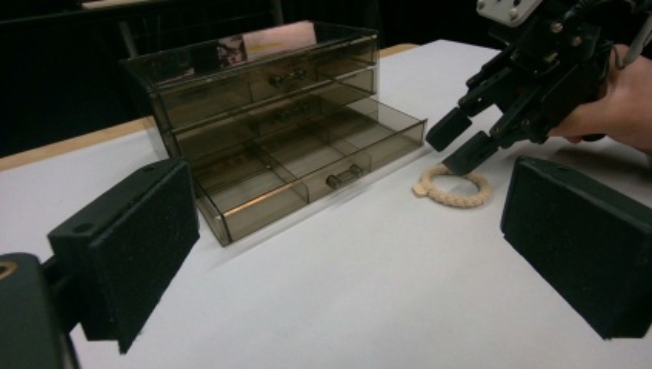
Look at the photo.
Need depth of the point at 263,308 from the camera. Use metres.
0.209m.
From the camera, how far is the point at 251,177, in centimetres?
32.5cm.
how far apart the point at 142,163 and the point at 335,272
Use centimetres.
28.1cm.
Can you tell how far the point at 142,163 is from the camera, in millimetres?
383mm.
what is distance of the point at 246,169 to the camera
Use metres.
0.328m.
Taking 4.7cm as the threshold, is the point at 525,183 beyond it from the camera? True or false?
True.
